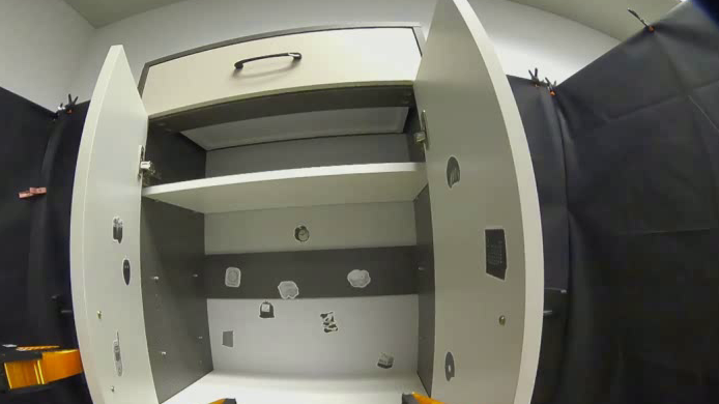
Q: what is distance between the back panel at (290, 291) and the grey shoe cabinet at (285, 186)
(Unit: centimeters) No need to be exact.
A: about 27 centimeters
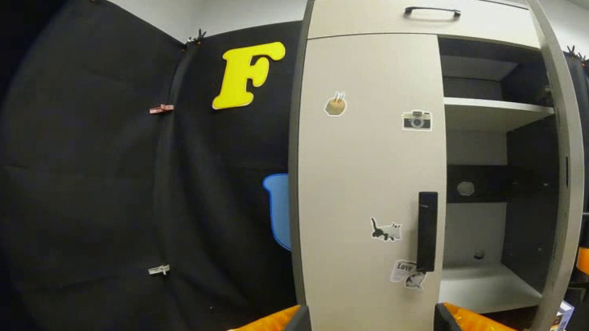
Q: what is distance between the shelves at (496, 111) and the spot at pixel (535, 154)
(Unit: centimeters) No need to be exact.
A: about 17 centimeters
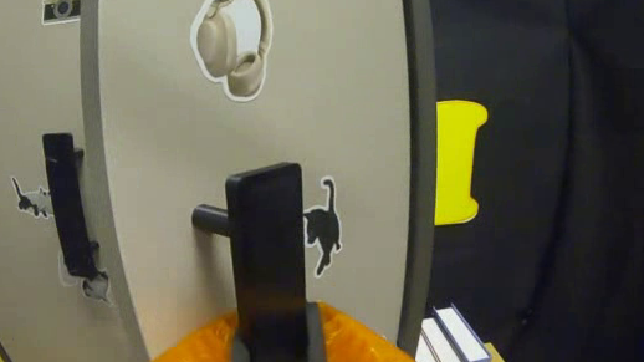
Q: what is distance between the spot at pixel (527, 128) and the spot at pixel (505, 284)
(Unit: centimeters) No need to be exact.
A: about 37 centimeters
